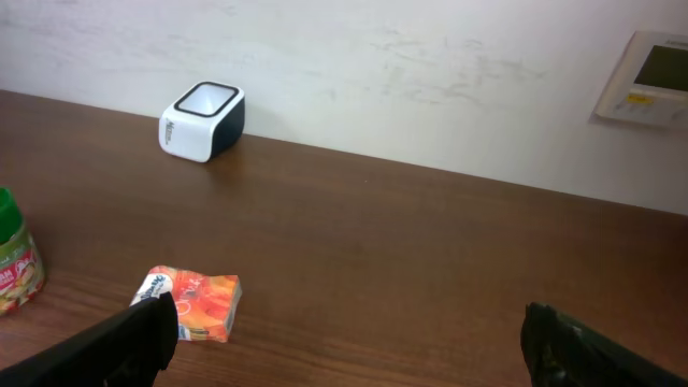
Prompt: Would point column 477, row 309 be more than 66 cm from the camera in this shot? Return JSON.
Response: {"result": false}

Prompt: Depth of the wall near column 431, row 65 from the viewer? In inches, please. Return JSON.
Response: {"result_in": 22}

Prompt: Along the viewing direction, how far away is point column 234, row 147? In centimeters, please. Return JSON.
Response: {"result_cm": 58}

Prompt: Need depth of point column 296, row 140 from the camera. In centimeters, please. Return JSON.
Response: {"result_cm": 64}

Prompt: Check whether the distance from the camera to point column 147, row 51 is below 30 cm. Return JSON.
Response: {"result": false}

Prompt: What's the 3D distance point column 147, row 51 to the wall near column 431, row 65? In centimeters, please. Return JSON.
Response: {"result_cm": 48}

